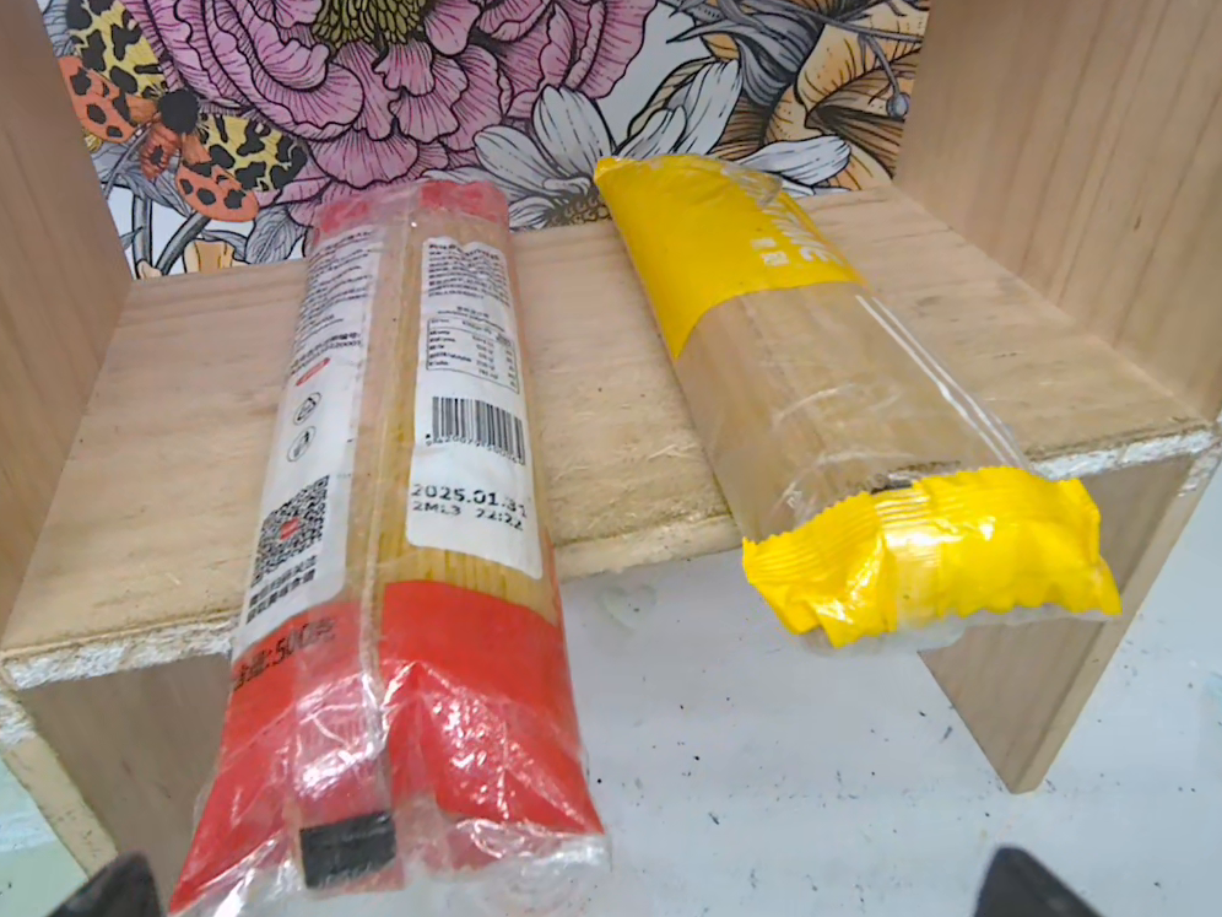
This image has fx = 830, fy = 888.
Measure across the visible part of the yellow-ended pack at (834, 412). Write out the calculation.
Real span: about 7.4 cm
Edges: (732, 515), (911, 336)
Span in the image = sqrt((911 - 732)^2 + (515 - 336)^2) = 253 px
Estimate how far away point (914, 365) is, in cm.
23.6
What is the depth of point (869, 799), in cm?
40.6
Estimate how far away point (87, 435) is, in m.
0.280
